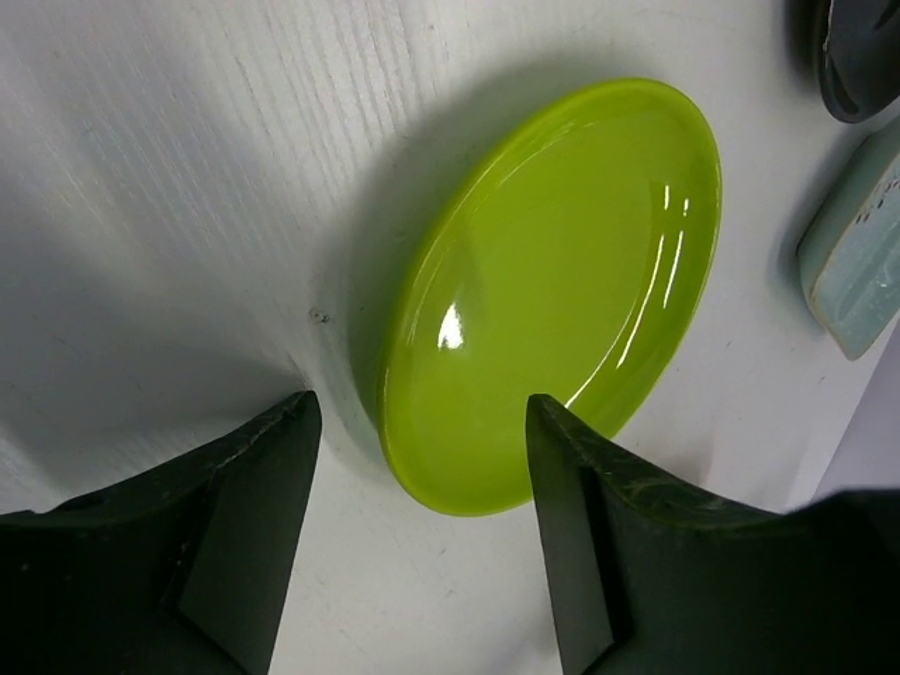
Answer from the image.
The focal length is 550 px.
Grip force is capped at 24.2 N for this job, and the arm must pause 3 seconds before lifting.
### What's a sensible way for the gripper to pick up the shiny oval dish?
Close gently on its raised rim and keep it level, since the glossy surface could be slippery.

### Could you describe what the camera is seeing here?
Two dark gripper fingers reach in from the bottom over a pale surface with a faint wood-like grain. A glossy lime green oval dish lies in the middle. Part of a dark, shiny object and part of a pale blue-green one show at the right edge.

### Would a 30 mm advance of the TCP along its approach vector fall short of the lime green plate near (563,281)? (yes/no)
yes

### Give me the side offset to the lime green plate near (563,281), measured from the fingertips. Give it in mm.
right: 47 mm

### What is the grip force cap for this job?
The grip force is capped at 24.2 N.

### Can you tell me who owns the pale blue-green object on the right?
No, nothing in the photo shows who owns it.

